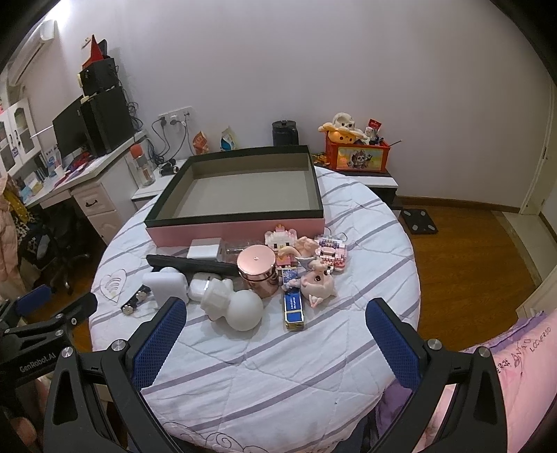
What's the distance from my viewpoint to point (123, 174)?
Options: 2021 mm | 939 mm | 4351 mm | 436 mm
939 mm
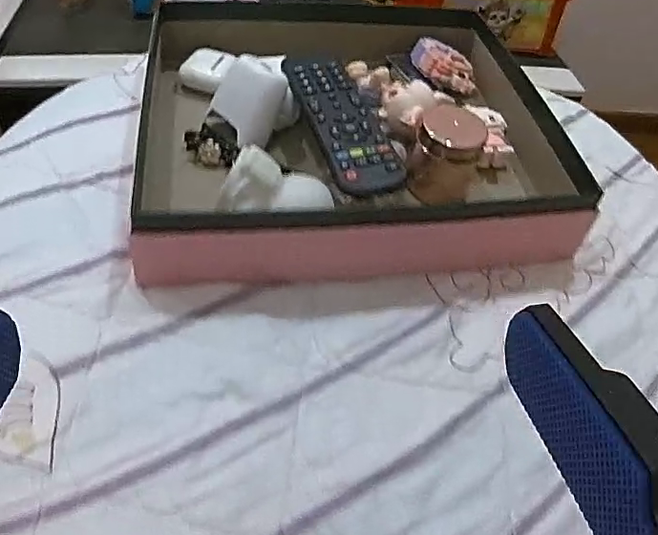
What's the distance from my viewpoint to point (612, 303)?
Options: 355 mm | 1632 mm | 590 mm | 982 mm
355 mm
